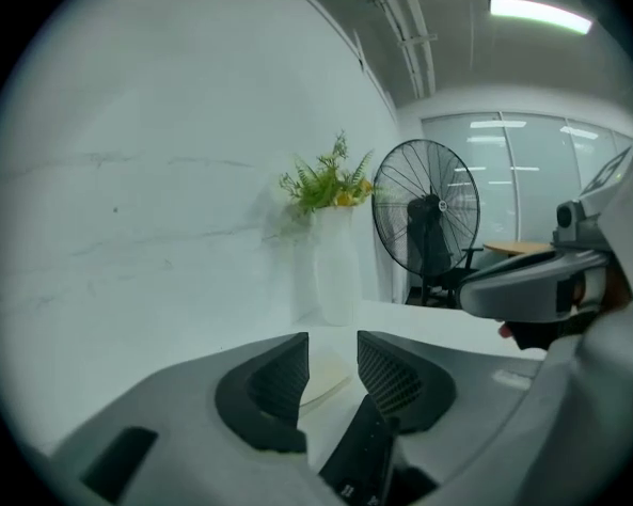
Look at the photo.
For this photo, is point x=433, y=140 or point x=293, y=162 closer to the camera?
Point x=293, y=162.
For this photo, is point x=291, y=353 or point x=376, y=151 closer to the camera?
Point x=291, y=353.
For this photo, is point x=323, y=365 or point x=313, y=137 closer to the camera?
Point x=323, y=365.
